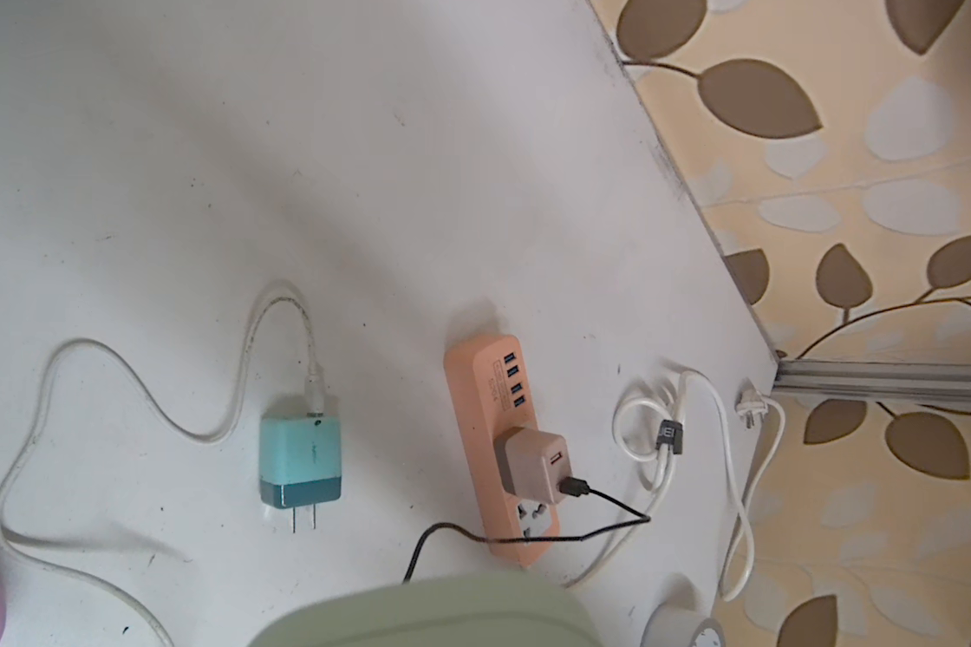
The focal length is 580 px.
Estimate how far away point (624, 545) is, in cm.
55.6
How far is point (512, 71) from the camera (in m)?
0.445
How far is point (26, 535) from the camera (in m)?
0.258
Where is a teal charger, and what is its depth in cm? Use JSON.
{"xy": [300, 454], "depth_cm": 31.2}
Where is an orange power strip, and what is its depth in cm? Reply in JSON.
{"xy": [485, 364], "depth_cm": 39.4}
